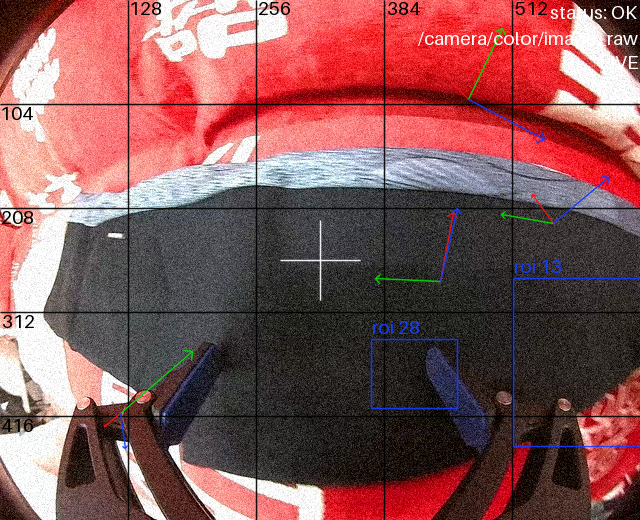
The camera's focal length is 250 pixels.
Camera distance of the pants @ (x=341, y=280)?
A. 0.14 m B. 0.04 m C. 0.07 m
A
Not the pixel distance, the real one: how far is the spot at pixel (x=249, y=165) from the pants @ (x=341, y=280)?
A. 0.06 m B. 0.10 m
B
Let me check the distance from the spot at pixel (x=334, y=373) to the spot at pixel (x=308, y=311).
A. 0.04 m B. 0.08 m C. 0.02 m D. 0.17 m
A
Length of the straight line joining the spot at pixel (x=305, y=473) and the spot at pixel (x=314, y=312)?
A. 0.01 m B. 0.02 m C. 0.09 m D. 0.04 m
C
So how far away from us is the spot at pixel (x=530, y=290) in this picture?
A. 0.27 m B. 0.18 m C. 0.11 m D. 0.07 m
C
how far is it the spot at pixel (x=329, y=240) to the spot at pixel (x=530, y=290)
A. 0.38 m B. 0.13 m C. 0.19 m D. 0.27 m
B
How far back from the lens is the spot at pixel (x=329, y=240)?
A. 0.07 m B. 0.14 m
B
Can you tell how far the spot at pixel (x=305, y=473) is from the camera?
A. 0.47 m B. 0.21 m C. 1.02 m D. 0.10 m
D
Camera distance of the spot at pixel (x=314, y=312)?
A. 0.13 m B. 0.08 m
A
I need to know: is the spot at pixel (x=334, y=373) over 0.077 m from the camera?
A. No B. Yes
B
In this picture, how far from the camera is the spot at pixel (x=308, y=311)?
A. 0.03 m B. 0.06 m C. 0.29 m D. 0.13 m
D
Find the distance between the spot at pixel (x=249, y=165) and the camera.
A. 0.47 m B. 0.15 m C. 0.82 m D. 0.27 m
B
